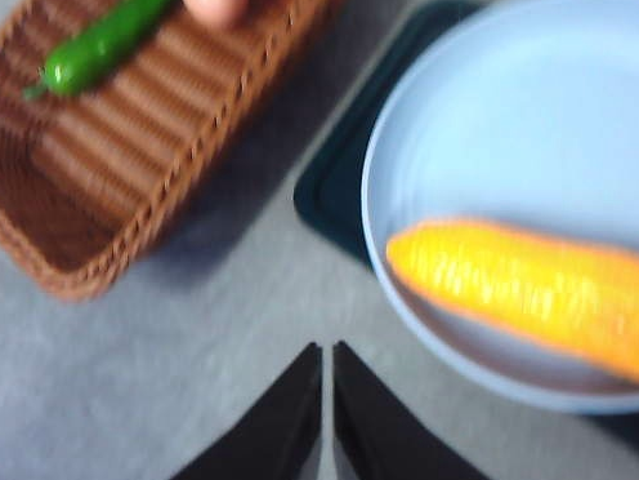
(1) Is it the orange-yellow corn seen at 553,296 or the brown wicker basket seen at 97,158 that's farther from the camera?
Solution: the brown wicker basket
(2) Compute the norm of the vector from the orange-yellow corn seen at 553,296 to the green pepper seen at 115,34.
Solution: 31.5 centimetres
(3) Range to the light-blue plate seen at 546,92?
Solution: 30.7 centimetres
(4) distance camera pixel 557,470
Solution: 26.6 centimetres
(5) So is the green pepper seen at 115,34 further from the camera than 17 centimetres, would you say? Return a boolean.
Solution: true
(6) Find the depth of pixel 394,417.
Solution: 8.8 centimetres
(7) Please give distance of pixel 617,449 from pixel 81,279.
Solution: 26.7 centimetres
